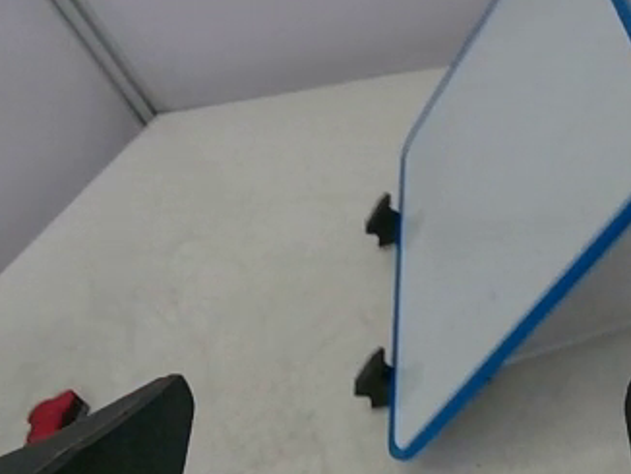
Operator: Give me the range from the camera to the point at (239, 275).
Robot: About 61.4 centimetres.
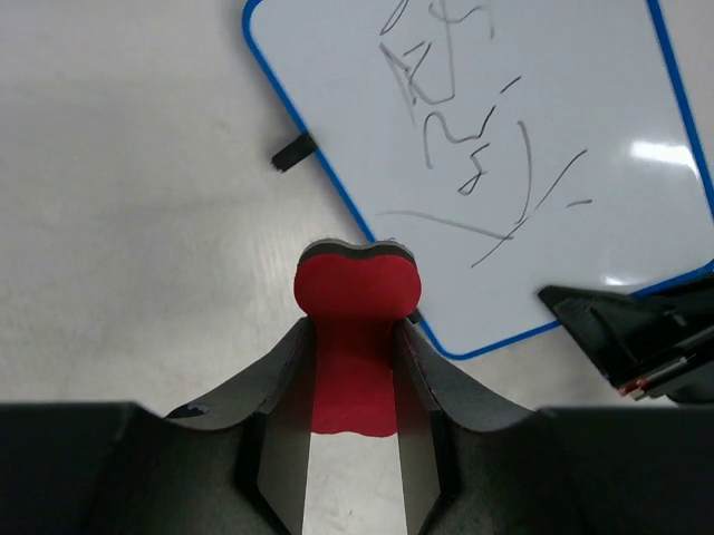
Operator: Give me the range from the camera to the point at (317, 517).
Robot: About 35.7 centimetres.
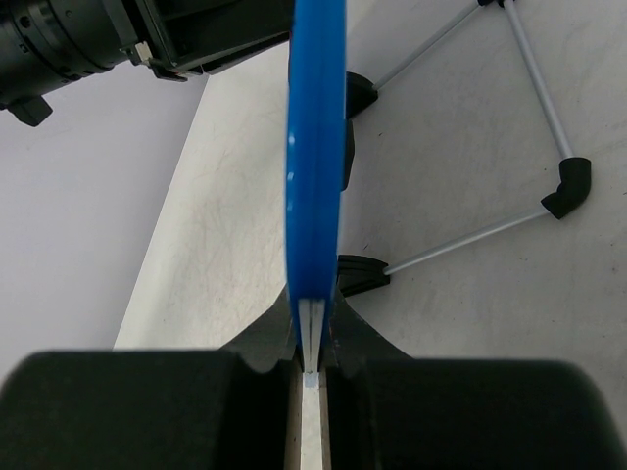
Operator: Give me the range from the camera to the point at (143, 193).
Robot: About 77.9 centimetres.
